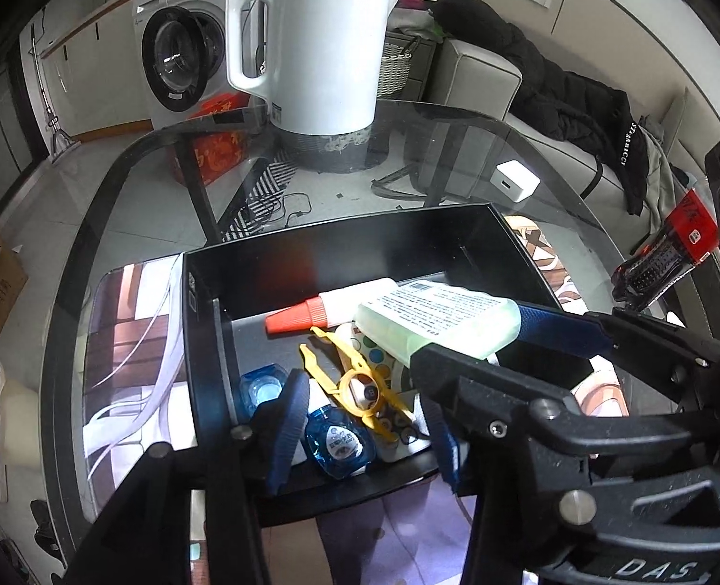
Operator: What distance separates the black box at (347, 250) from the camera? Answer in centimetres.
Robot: The depth is 16 cm.
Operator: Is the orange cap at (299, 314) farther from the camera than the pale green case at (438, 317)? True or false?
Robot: true
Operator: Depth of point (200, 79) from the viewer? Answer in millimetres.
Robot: Point (200, 79) sits about 727 mm away.
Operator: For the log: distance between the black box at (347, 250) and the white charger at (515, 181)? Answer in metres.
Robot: Estimated: 0.25 m.
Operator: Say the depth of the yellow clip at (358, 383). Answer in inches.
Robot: Roughly 6 in from the viewpoint.
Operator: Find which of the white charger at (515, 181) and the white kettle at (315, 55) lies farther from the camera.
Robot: the white charger
